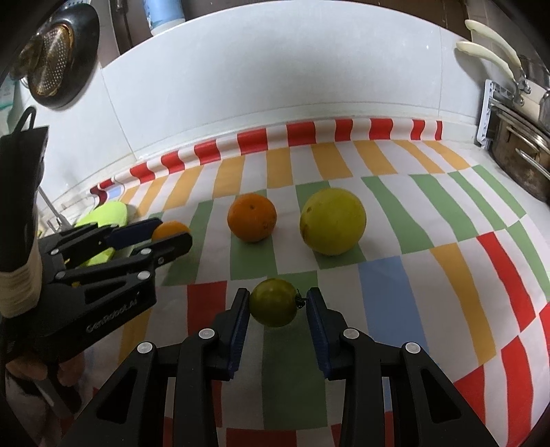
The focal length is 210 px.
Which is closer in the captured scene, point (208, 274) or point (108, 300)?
point (108, 300)

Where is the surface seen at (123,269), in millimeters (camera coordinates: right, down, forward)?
(-88, 18, 96)

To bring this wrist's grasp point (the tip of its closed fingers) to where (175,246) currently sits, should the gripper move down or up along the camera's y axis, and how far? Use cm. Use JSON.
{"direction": "up", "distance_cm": 2.9}

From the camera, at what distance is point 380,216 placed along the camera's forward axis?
18.5 cm

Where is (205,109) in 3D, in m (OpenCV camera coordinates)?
(-0.113, -0.199, 0.275)

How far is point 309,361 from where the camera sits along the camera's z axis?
0.368ft

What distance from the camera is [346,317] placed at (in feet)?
0.421

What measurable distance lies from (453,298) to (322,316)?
0.120 meters

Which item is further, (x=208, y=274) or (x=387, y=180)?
(x=387, y=180)

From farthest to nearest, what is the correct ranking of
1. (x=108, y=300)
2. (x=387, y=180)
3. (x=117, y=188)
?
(x=117, y=188)
(x=387, y=180)
(x=108, y=300)

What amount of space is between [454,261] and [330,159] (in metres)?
0.201

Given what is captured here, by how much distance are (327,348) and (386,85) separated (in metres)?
0.378

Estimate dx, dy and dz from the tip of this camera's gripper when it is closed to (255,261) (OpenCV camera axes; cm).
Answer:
(-1.9, -1.6, 4.2)

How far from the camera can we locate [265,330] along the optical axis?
0.429 ft

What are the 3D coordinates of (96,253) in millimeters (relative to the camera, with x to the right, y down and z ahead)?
(-149, 14, 126)

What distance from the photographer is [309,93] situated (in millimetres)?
269

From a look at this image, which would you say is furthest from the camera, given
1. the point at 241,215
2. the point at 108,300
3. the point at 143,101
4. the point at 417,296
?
the point at 143,101

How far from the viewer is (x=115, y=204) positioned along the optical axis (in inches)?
10.29

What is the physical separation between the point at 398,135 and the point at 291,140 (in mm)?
188

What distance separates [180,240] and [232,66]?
0.262 m

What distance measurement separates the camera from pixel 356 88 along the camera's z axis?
258 millimetres

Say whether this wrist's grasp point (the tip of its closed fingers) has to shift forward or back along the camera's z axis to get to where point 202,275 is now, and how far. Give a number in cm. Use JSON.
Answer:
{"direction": "forward", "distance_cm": 4.1}

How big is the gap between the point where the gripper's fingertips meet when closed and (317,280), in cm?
3.6

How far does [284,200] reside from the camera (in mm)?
221

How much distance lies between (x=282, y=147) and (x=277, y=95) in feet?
0.279

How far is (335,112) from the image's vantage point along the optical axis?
0.291 metres

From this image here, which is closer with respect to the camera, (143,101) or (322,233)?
(322,233)
